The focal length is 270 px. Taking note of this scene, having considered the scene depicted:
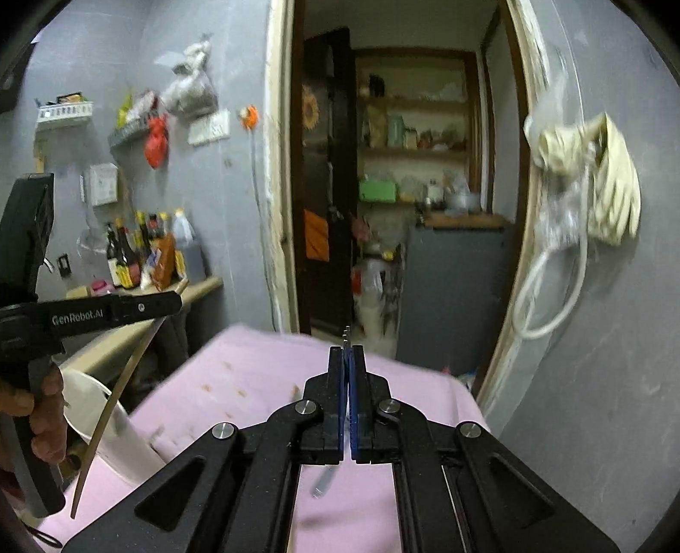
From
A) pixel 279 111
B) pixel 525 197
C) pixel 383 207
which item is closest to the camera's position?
pixel 525 197

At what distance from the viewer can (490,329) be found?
102.7 centimetres

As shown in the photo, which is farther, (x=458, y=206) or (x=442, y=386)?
(x=458, y=206)

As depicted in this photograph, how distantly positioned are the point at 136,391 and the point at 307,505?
0.926 meters

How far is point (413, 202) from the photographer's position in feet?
5.808

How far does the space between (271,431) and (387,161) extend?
6.602 ft

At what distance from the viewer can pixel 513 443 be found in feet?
1.998

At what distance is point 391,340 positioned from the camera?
1757 mm

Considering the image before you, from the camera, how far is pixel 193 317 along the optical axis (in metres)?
0.973

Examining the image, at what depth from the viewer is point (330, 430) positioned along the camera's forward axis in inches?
2.65

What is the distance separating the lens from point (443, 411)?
347 millimetres

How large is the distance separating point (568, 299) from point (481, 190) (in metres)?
1.278

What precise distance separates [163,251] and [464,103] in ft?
6.543

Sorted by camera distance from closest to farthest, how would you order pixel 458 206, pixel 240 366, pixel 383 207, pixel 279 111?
pixel 240 366 → pixel 279 111 → pixel 458 206 → pixel 383 207

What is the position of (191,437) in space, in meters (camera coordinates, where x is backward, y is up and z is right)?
(-0.291, -0.234, -0.221)

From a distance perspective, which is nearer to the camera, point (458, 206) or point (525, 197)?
point (525, 197)

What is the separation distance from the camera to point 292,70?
617 mm

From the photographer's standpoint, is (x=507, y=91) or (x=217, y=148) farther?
(x=507, y=91)

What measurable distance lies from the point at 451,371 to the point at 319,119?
1540mm

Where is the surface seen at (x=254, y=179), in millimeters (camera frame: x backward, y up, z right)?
(-699, 280, -245)

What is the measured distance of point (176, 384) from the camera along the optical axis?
0.378 m

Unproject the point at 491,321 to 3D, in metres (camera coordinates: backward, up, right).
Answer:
(-1.014, -0.192, 0.668)

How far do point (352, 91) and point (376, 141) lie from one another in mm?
446
